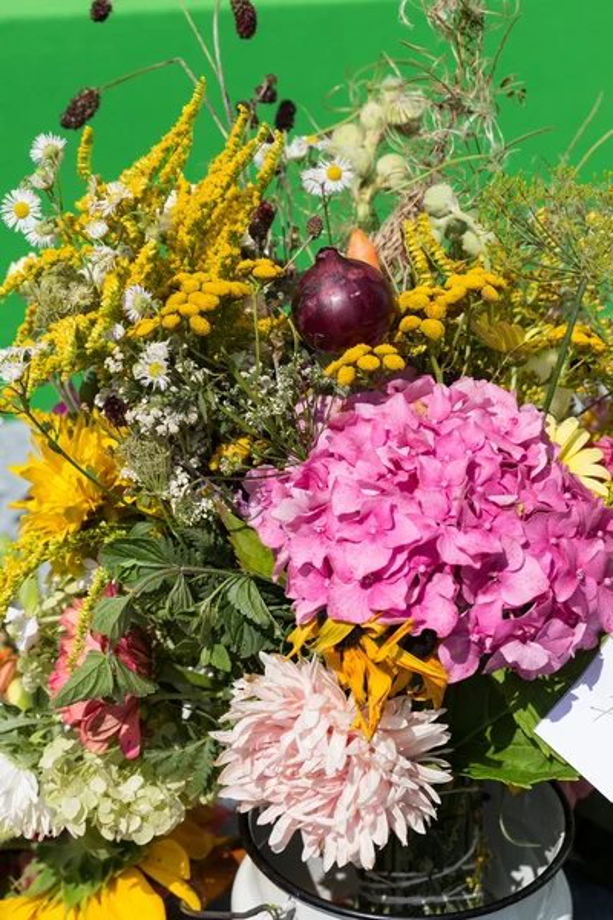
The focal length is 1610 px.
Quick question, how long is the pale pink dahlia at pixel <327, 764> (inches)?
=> close to 4.9 in
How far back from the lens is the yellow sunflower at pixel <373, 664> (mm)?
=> I'd say 830 mm.
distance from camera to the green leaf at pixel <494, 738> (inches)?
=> Estimated at 36.5 in.
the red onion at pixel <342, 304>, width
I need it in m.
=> It measures about 0.055 m.
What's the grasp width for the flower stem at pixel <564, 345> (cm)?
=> Around 0.4 cm, I'd say.
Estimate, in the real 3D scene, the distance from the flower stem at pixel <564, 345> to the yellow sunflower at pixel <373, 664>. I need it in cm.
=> approx 20.5 cm
